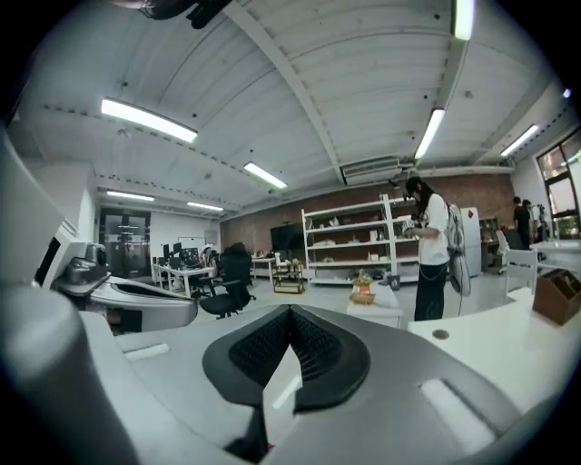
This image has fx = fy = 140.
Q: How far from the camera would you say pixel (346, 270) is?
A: That's 339.0 cm.
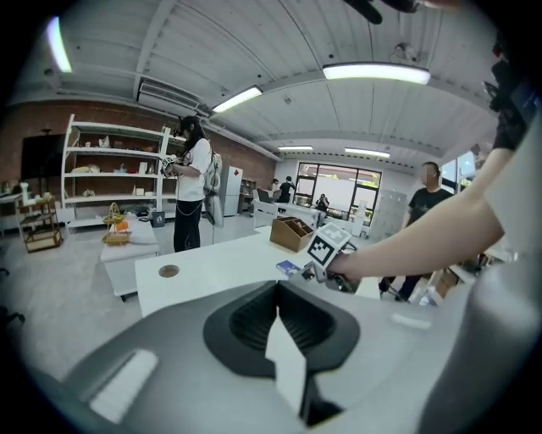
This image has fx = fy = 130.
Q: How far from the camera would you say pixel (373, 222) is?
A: That's 372.6 cm.
